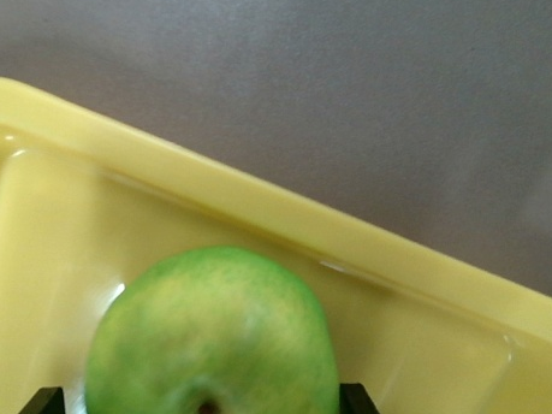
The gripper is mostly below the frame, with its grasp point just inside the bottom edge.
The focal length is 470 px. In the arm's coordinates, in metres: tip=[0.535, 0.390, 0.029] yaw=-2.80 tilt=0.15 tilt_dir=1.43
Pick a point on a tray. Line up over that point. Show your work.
Tray: pixel (23, 203)
Going straight down, the gripper lands at: (203, 394)
Offset right in the picture ≈ -0.070 m
Offset up in the picture ≈ 0.064 m
Picture right, in the arm's axes = (cos(yaw), sin(yaw)) = (cos(-2.80), sin(-2.80)) = (-0.942, -0.335)
Picture up, in the arm's axes = (-sin(yaw), cos(yaw)) = (0.335, -0.942)
Move = offset right × picture right + offset up × picture up = -0.070 × (-0.942, -0.335) + 0.064 × (0.335, -0.942) = (0.087, -0.037) m
Target = tip + move = (0.535, 0.390) + (0.087, -0.037) = (0.622, 0.353) m
Length of the move = √(0.087² + (-0.037)²) = 0.095 m
Lined up before the move (within 0.02 m)? 0.095 ≥ 0.02, so no
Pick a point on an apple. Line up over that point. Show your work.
Apple: pixel (211, 384)
Going straight down, the gripper lands at: (203, 394)
Offset right in the picture ≈ 0.007 m
Offset up in the picture ≈ 0.027 m
Picture right, in the arm's axes = (cos(yaw), sin(yaw)) = (cos(-2.80), sin(-2.80)) = (-0.942, -0.335)
Picture up, in the arm's axes = (-sin(yaw), cos(yaw)) = (0.335, -0.942)
Move = offset right × picture right + offset up × picture up = 0.007 × (-0.942, -0.335) + 0.027 × (0.335, -0.942) = (0.002, -0.028) m
Target = tip + move = (0.535, 0.390) + (0.002, -0.028) = (0.537, 0.362) m
Length of the move = √(0.002² + (-0.028)²) = 0.028 m
Lined up before the move (within 0.02 m)? 0.028 ≥ 0.02, so no
